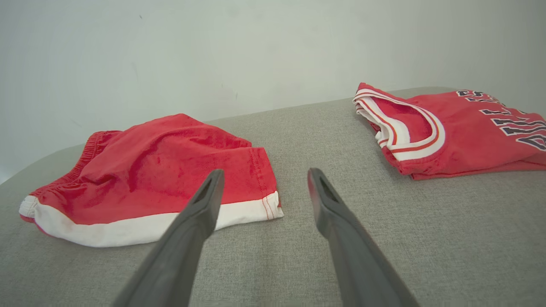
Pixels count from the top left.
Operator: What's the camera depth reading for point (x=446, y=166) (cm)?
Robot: 19.7
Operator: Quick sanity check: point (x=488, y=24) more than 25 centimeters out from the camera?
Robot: Yes.
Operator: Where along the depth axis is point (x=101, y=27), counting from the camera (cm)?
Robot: 53.2
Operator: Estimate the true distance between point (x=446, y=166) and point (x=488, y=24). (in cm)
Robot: 59.2
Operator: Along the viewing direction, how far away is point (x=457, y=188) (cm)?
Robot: 19.4
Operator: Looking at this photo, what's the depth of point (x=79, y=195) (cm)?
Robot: 26.5
